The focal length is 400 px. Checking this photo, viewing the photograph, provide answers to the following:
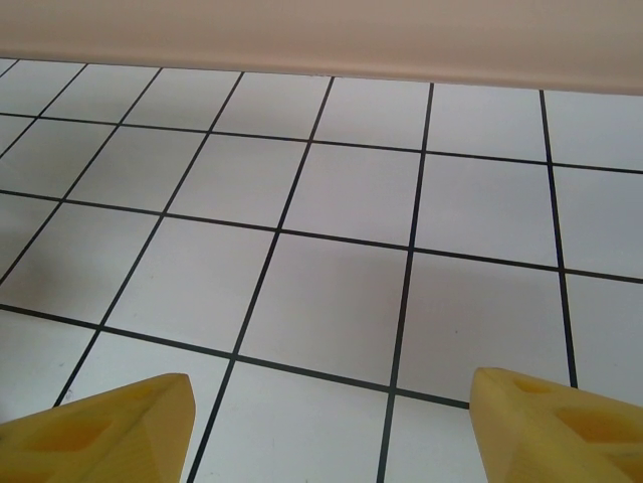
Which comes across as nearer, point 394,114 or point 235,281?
point 235,281

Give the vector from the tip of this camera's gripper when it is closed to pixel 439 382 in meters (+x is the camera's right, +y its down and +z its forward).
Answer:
(0.067, 0.046, 0.138)

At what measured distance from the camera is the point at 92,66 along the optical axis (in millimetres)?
463

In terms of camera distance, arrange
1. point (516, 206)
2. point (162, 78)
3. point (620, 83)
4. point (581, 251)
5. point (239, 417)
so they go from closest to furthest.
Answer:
point (239, 417) < point (581, 251) < point (516, 206) < point (620, 83) < point (162, 78)

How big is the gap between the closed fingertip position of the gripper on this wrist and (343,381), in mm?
151

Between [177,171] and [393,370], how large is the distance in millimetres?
248

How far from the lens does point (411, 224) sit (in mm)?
296

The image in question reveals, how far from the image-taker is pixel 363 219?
0.303m

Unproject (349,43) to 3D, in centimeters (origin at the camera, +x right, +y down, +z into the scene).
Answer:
(2.9, -20.8, 40.7)

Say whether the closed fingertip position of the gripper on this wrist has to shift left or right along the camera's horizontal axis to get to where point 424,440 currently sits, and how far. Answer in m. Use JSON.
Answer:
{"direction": "right", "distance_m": 0.054}

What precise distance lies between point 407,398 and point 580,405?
16.8cm

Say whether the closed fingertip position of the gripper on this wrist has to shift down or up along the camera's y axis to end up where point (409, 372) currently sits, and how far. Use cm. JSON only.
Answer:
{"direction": "down", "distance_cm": 4.1}

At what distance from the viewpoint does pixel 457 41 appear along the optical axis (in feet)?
1.247

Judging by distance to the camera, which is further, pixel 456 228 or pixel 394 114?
pixel 394 114

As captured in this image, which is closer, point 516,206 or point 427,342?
point 427,342

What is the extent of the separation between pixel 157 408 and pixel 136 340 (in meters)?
0.210

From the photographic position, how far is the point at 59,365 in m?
0.258

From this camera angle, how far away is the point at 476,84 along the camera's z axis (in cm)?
38.2

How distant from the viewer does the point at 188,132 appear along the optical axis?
1.244 feet

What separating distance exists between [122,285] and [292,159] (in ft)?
0.556

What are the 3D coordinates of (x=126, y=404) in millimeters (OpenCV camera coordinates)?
(-37, 30, 75)

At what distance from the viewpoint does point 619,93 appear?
36.0 cm

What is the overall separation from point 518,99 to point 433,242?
0.184m

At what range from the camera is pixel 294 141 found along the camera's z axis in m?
0.358

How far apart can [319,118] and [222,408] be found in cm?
26.3

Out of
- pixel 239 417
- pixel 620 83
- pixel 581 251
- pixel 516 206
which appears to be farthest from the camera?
pixel 620 83

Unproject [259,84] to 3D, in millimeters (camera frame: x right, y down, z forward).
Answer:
(-64, -168, 412)
